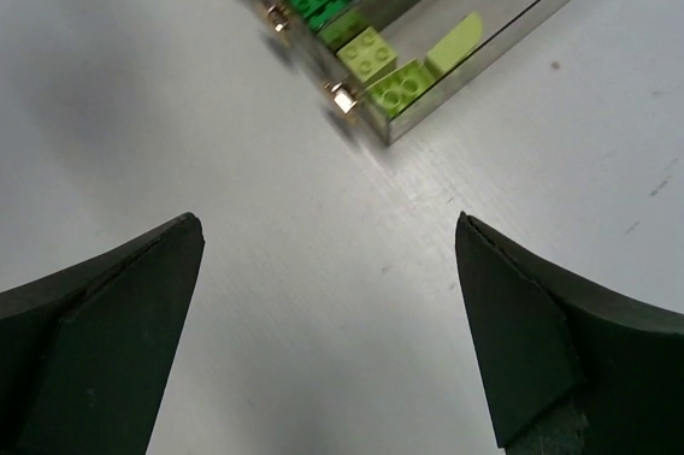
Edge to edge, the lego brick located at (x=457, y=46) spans 2 cm.
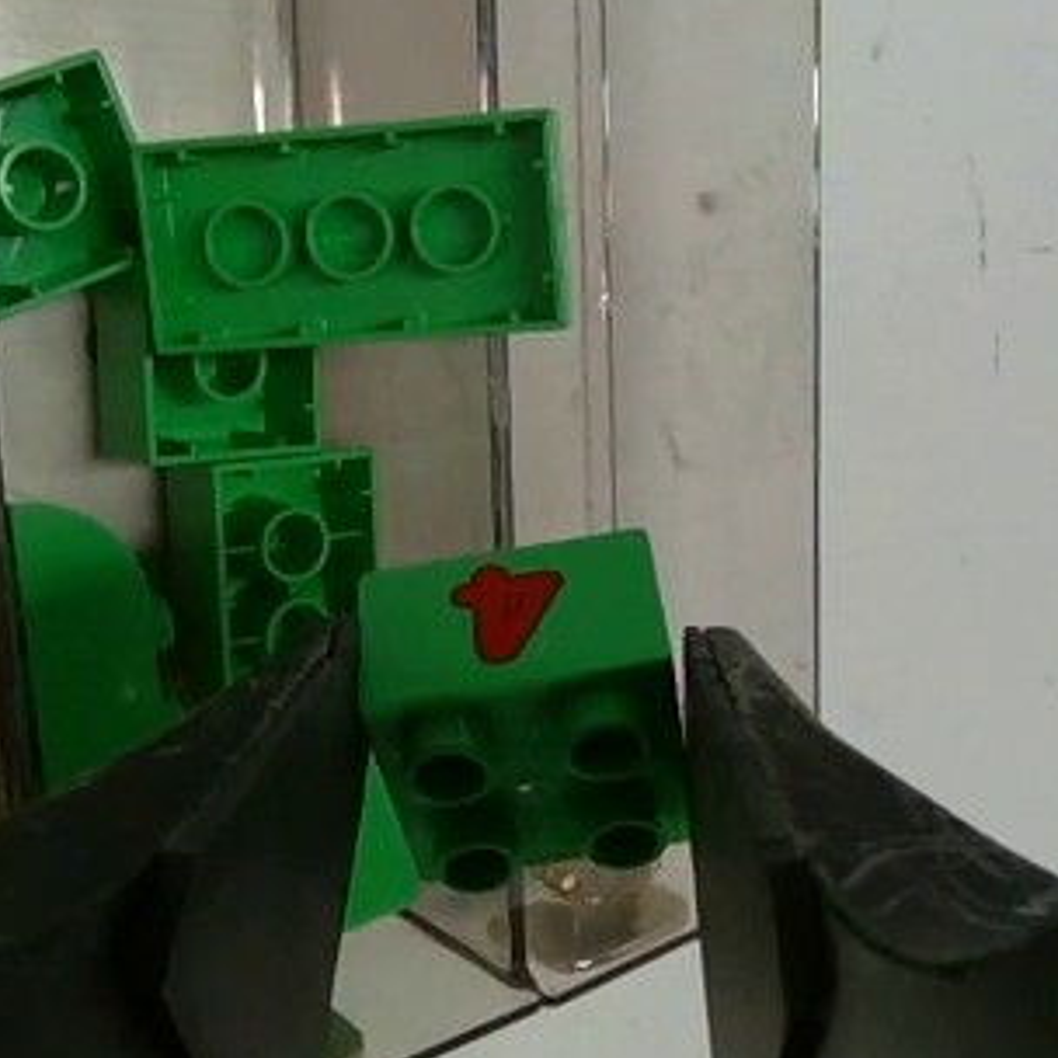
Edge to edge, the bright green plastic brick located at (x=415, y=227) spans 3 cm.
